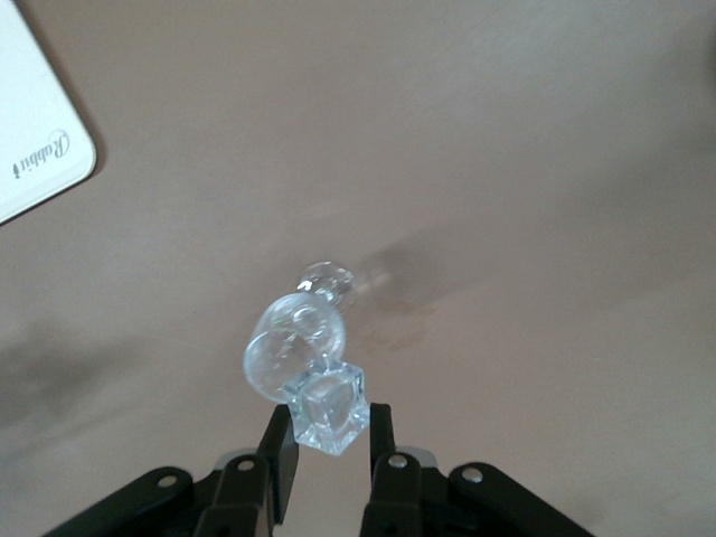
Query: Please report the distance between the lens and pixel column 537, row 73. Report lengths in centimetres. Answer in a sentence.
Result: Relative to the camera, pixel column 537, row 73 sits at a depth of 43.3 cm.
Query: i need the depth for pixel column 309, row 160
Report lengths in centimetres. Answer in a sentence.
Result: Looking through the camera, pixel column 309, row 160 is about 47.8 cm away.
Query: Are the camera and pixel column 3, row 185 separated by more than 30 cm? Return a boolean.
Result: True
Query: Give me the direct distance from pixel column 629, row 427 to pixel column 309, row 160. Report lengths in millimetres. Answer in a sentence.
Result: The distance from pixel column 629, row 427 to pixel column 309, row 160 is 500 mm.
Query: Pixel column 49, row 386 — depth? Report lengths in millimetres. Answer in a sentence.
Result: The camera sees pixel column 49, row 386 at a depth of 593 mm.
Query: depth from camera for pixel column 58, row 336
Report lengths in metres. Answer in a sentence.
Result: From where the picture was taken, pixel column 58, row 336 is about 0.570 m away.
